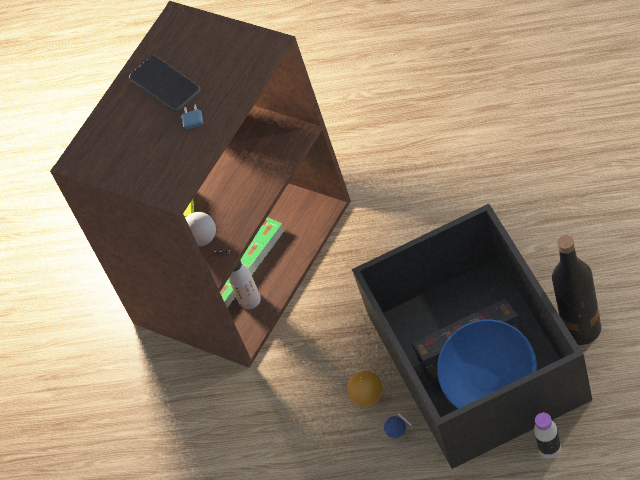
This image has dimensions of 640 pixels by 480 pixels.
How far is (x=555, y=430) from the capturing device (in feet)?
11.548

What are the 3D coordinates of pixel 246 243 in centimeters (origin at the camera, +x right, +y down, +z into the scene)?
(-14.2, 0.7, 367.1)

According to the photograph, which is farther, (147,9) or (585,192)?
(147,9)

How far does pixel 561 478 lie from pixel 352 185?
84.1cm

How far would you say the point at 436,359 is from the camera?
3.660 m

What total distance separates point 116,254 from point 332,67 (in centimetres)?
80.6

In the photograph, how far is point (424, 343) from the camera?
3695 millimetres

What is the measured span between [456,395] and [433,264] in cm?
29.4

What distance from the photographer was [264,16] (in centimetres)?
438.0

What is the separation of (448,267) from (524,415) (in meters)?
0.389

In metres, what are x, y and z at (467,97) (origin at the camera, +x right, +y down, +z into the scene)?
(0.319, -0.308, 4.117)

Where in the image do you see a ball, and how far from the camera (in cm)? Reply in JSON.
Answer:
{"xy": [394, 427], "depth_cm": 364.2}

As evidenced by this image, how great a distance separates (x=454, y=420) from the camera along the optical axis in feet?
11.432

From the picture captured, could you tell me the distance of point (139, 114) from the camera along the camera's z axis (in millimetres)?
3566

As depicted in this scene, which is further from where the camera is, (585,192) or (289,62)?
(585,192)

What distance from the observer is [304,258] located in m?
3.948

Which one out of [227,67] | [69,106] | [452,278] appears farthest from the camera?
[69,106]

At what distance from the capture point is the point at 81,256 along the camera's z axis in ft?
13.427
